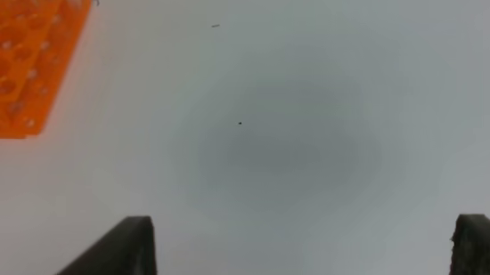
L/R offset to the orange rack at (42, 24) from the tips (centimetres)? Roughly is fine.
20 cm to the left.

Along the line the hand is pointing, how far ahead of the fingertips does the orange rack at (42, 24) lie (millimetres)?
369 mm.

